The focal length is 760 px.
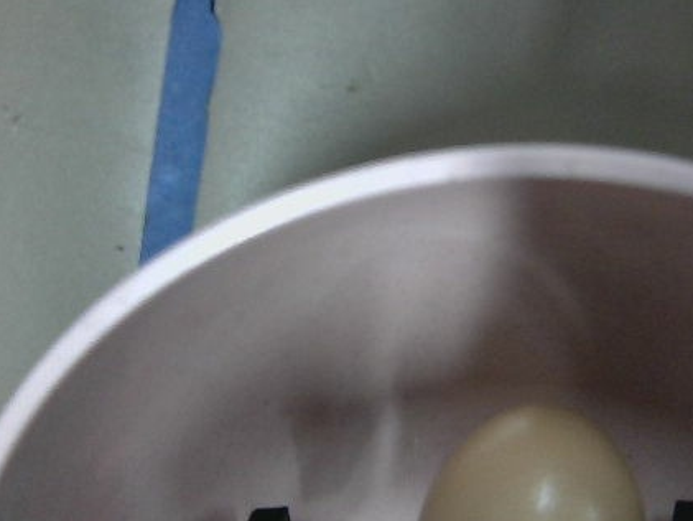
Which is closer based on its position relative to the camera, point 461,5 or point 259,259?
point 259,259

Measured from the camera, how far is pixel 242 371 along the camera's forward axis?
139mm

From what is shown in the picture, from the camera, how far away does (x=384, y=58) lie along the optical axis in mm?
146

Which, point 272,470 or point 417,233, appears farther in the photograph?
point 272,470

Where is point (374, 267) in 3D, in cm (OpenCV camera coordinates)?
(0.5, 0.1, 13.6)

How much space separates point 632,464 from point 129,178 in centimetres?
11.7

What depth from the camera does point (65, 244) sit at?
0.163 m

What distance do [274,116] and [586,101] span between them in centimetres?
6.1

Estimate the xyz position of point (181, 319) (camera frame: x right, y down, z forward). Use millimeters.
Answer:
(-21, 8, 101)

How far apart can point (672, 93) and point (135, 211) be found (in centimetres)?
10.8

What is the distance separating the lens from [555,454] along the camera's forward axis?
13.0 centimetres

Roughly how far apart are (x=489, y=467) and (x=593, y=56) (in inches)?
3.08

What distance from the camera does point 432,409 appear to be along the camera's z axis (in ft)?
0.512

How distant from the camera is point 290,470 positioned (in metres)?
0.157

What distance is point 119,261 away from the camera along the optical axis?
6.39 inches

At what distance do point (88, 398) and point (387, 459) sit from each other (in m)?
0.075

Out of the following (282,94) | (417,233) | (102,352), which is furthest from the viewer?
(282,94)

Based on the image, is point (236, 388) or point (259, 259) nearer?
point (259, 259)

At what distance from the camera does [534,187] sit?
0.279 ft

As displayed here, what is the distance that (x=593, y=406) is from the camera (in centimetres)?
15.2

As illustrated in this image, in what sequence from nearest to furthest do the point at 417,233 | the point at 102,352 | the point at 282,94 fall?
the point at 102,352, the point at 417,233, the point at 282,94

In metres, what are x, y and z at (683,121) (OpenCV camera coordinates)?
(0.065, -0.027, 0.142)

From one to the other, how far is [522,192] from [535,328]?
0.064 m
